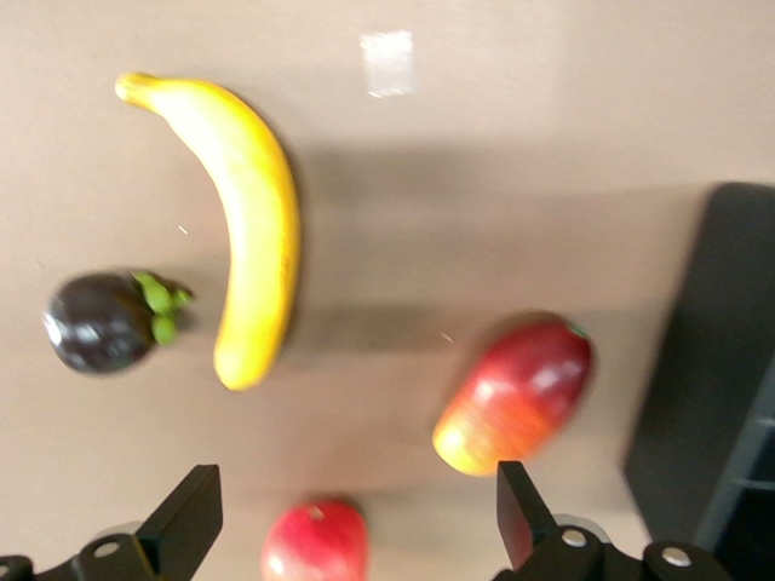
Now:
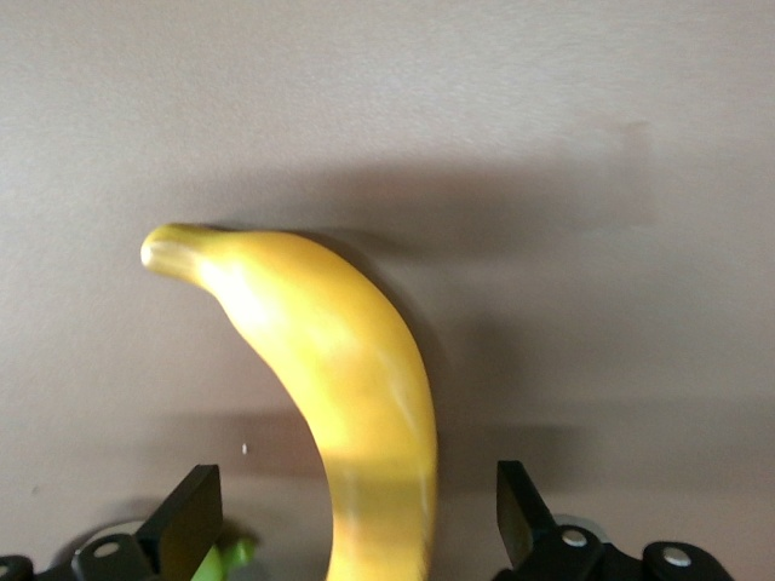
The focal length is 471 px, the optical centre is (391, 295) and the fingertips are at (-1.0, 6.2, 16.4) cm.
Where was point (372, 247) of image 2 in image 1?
[258, 96]
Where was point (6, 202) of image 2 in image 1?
[22, 55]
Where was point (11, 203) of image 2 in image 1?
[25, 57]
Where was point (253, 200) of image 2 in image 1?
[186, 62]
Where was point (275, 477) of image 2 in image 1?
[202, 250]
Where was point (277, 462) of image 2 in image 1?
[204, 242]
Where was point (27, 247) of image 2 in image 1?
[37, 88]
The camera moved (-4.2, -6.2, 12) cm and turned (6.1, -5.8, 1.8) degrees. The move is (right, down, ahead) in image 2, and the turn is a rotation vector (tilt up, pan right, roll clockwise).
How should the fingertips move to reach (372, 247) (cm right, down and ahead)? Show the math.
Match in image 1: (258, 96)
Lens distortion: small
Without the rotation = (258, 96) rotated by (-6.1, 5.8, -1.8) degrees = (307, 160)
Shift in y = 160 - 247 = -87 px
Pixels from centre = 160 - 295 = -135 px
Depth = (focal length * move down - pixels from centre * move ahead) / shift = (471 * (-6.2) - (-135) * 12) / (-87) = (-2920.2 - (-1620)) / (-87) = -1300.2 / (-87) = 14.9 cm
Right of the camera = (x - centre x) * depth / focal length = (372 - 391) * 14.9 / 471 = -0.6 cm
Down from the camera = (y - centre y) * depth / focal length = (247 - 295) * 14.9 / 471 = -1.5 cm
From the fingertips = (right, down, depth) - fingertips = (-0.6, -1.5, 14.9) - (-1.0, 6.2, 16.4) = (0.4, -7.7, -1.5) cm
Between the fingers? no
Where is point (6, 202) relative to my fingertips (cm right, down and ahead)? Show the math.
Match in image 1: (22, 55)
Lens distortion: small
Without the rotation = (22, 55) rotated by (-6.1, 5.8, -1.8) degrees = (101, 138)
Shift in x = 101 - 6 = 95 px
Pixels from centre = 101 - 391 = -290 px
Depth = (focal length * move right - pixels from centre * move ahead) / shift = (471 * (-4.2) - (-290) * 12) / 95 = (-1978.2 - (-3480)) / 95 = 1501.8 / 95 = 15.8 cm
Right of the camera: about -13.1 cm
Down from the camera: about -3.2 cm
From the fingertips = (right, down, depth) - fingertips = (-13.1, -3.2, 15.8) - (-1.0, 6.2, 16.4) = (-12.1, -9.4, -0.6) cm
Between the fingers? no
